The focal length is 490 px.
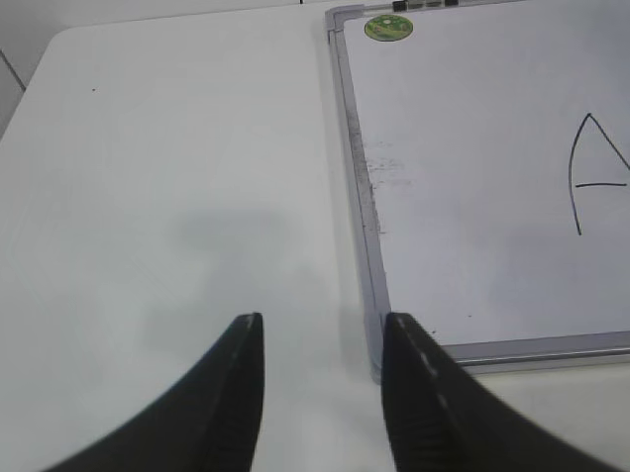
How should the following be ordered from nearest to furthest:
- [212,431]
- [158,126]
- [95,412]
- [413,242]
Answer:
[212,431] < [95,412] < [413,242] < [158,126]

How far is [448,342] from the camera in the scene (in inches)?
12.71

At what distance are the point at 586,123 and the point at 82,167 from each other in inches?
18.07

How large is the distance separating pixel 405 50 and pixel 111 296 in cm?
37.8

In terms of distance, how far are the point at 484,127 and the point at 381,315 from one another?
211 millimetres

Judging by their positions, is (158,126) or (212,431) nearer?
(212,431)

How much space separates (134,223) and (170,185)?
0.156ft

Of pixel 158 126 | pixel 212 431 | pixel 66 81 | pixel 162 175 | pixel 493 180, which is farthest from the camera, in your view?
pixel 66 81

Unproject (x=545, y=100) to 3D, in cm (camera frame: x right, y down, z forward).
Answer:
(21.3, -12.6, 45.1)

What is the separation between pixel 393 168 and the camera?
16.35 inches

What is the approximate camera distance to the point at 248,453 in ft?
0.334

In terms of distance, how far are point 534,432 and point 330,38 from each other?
1.757 feet

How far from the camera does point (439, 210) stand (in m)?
0.385

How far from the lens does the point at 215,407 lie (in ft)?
0.256

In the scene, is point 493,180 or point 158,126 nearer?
point 493,180

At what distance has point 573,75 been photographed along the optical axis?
46.8cm

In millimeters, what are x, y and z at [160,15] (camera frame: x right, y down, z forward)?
(-196, -281, 615)

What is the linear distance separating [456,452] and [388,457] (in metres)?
0.248

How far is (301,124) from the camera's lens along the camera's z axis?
472 mm

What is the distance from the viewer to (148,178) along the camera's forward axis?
44.4 centimetres

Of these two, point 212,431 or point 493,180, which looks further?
point 493,180

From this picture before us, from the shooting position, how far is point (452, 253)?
0.361 meters

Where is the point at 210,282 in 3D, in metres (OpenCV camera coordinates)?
(-0.080, 0.035, 0.373)
